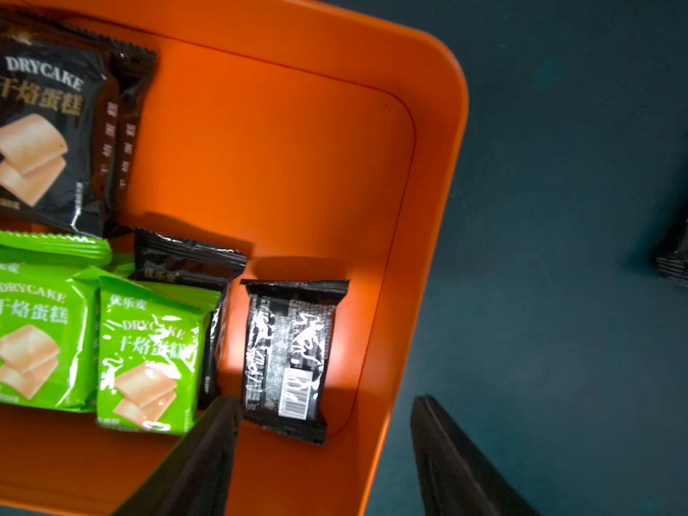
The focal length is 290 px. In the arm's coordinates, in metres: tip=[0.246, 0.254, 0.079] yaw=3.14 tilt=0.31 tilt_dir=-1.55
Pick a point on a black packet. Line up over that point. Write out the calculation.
Black packet: at (290, 319)
Going straight down, the gripper lands at: (315, 343)
Gap right in the picture ~ -0.012 m
Gap up in the picture ~ 0.012 m
Picture right, in the arm's axes = (cos(yaw), sin(yaw)) = (cos(3.14), sin(3.14)) = (-1.000, 0.002)
Picture up, in the arm's axes = (-sin(yaw), cos(yaw)) = (-0.002, -1.000)
Move = gap right * picture right + gap up * picture up = -0.012 * (-1.000, 0.002) + 0.012 * (-0.002, -1.000) = (0.012, -0.012) m
New position = tip + move = (0.246, 0.254) + (0.012, -0.012) = (0.258, 0.242) m
Distance to move = sqrt(0.012**2 + (-0.012)**2) = 0.017 m
Lined up before moving (within 0.02 m)? 0.017 < 0.02, so yes
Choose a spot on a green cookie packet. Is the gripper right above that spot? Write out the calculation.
Green cookie packet: at (41, 273)
Going straight down, the gripper lands at: (315, 343)
Gap right in the picture ~ -0.118 m
Gap up in the picture ~ 0.038 m
Picture right, in the arm's axes = (cos(yaw), sin(yaw)) = (cos(3.14), sin(3.14)) = (-1.000, 0.002)
Picture up, in the arm's axes = (-sin(yaw), cos(yaw)) = (-0.002, -1.000)
Move = gap right * picture right + gap up * picture up = -0.118 * (-1.000, 0.002) + 0.038 * (-0.002, -1.000) = (0.118, -0.038) m
New position = tip + move = (0.246, 0.254) + (0.118, -0.038) = (0.364, 0.216) m
Distance to move = sqrt(0.118**2 + (-0.038)**2) = 0.124 m
Lined up (within 0.02 m)? 0.124 >= 0.02, so no
